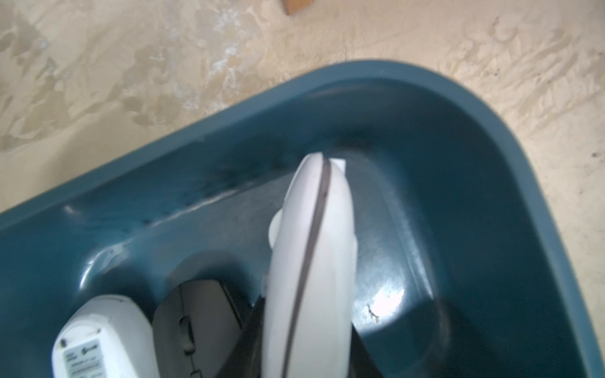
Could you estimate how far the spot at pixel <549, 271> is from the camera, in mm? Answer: About 61 millimetres from the camera.
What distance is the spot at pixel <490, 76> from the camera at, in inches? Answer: Close to 4.7 inches.
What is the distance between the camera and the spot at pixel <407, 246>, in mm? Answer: Estimated at 126 millimetres.
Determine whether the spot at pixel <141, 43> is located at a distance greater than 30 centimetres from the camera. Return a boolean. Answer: False
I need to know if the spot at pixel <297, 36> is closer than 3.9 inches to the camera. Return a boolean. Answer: False
